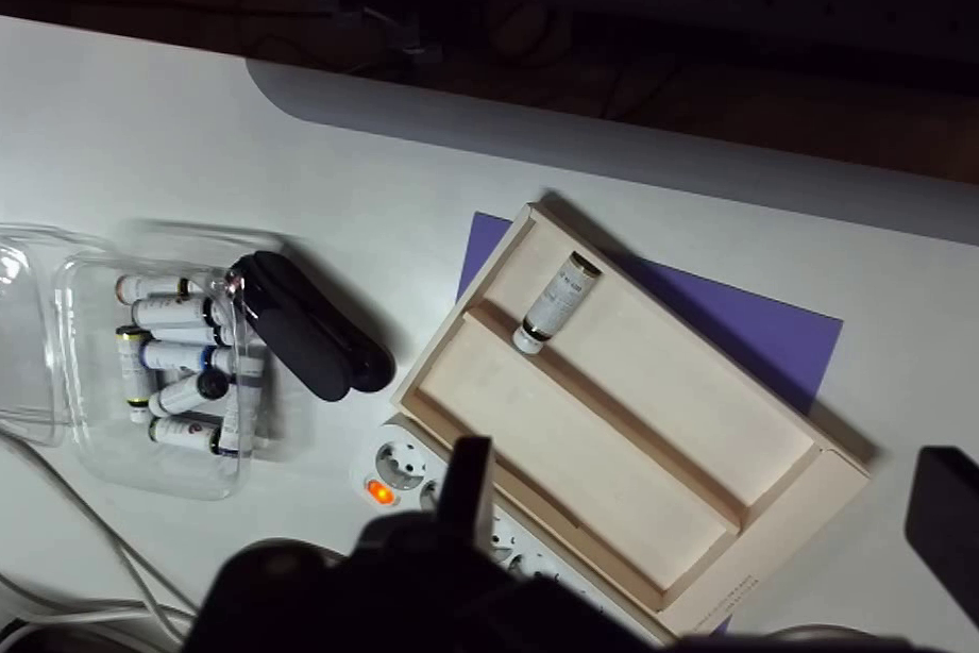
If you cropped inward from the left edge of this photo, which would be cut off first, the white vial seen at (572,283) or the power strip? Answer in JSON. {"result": "the power strip"}
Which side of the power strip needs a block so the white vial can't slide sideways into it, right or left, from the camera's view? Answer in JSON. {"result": "right"}
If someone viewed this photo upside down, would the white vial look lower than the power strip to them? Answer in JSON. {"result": "yes"}
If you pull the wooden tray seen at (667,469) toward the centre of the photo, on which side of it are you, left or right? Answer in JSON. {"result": "left"}
